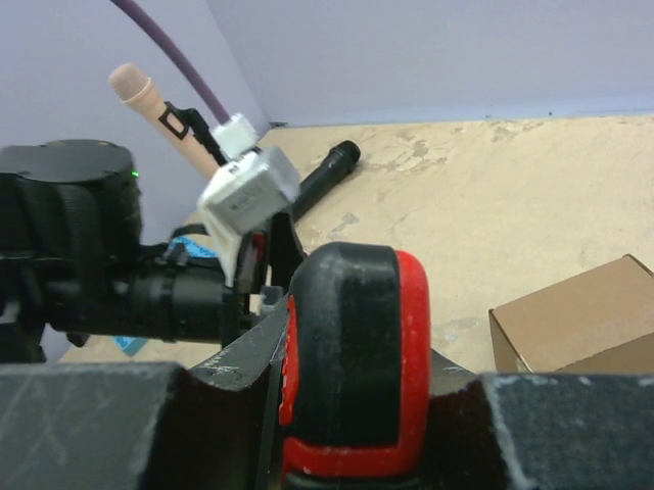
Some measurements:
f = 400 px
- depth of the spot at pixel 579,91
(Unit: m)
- I'd estimate 0.572 meters.
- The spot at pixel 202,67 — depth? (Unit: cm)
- About 79.8 centimeters.
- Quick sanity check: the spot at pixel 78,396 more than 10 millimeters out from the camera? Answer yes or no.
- Yes
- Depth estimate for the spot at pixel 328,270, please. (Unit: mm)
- It's roughly 64 millimeters from the lens.
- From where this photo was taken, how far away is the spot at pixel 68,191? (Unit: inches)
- It's roughly 7.5 inches from the lens.
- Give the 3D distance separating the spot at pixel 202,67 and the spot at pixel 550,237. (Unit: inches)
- roughly 27.9 inches
